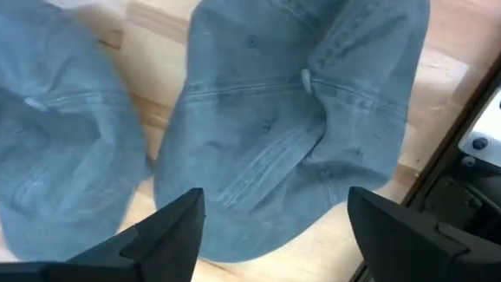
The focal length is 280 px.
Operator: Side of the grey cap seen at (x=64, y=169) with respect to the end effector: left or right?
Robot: left
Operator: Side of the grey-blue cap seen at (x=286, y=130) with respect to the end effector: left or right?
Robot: right
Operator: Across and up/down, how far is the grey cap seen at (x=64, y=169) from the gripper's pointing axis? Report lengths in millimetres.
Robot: 185 to the left, then 45 down
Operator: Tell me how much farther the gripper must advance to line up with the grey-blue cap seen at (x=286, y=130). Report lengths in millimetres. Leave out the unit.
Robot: 115
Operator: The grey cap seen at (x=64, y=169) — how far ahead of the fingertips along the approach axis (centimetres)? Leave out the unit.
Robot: 13.6
